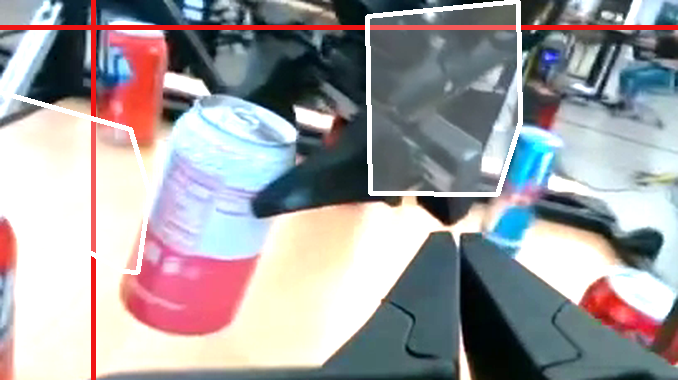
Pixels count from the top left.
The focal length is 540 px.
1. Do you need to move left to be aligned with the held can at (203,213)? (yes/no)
yes
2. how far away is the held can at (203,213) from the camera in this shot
~0.257 m
